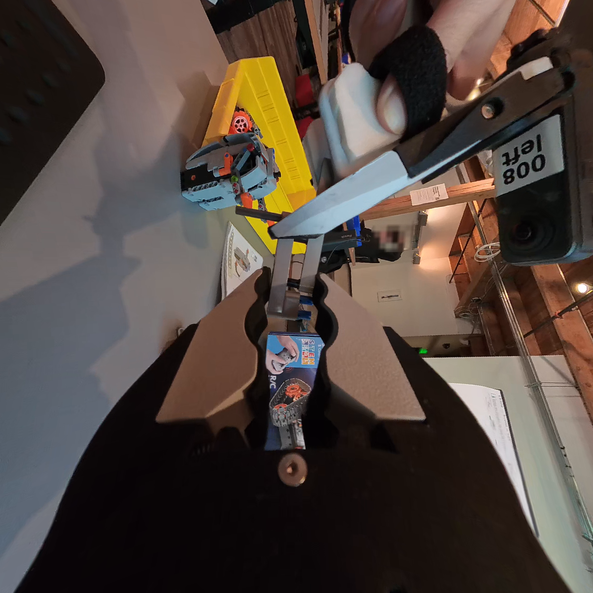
Input: Taking depth into account, what's the distance between the spot at (495, 207) and the spot at (505, 196)? Answer in cm.
Output: 617.6 centimetres
Input: Range to the spot at (495, 207)? Answer in cm.
Output: 481.1 centimetres
Input: distance camera the spot at (115, 297)
Answer in cm.
Output: 23.1 centimetres
Input: I'd like to know which is nearer the camera: the spot at (553, 14) or the spot at (136, 367).
Output: the spot at (136, 367)
Input: I'd like to know which is nearer the camera: the spot at (505, 196) or the spot at (585, 501).
Output: the spot at (505, 196)
Input: What's the camera depth reading for the spot at (6, 383)? Answer in cm.
Output: 15.9 centimetres
